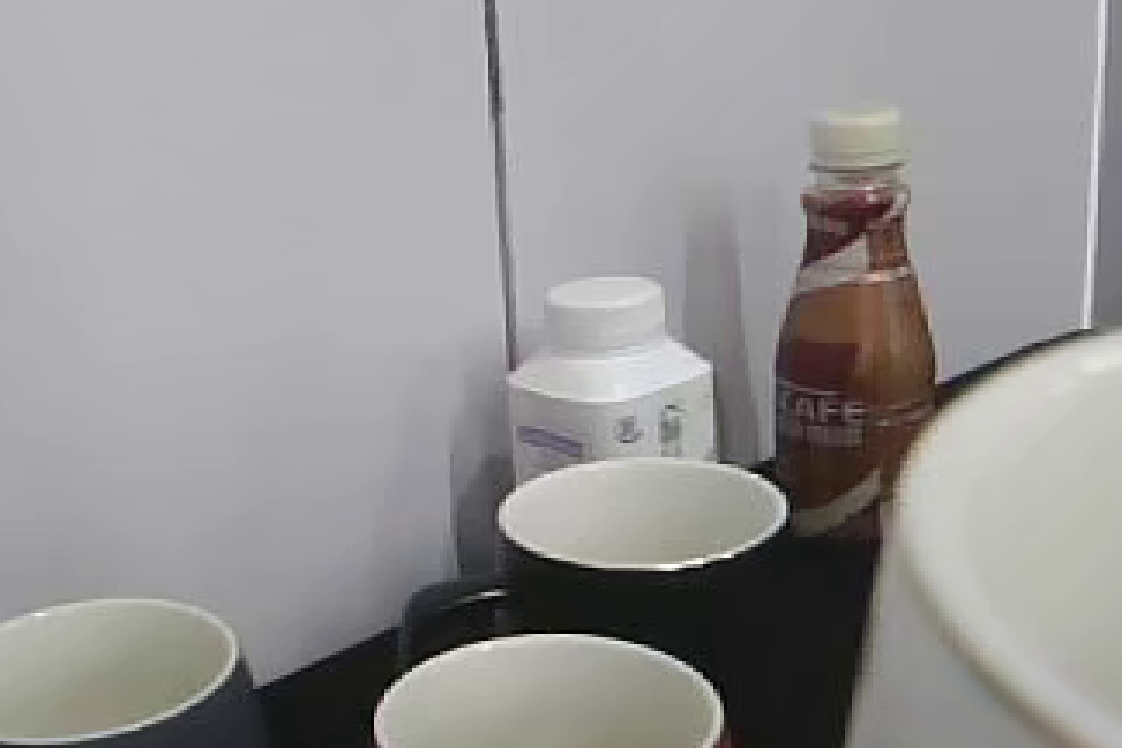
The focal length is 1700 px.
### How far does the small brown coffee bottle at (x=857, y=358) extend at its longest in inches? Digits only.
6.2

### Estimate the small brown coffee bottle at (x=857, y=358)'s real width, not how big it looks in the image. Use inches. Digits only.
2.0

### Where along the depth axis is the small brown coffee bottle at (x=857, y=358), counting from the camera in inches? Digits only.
24.9

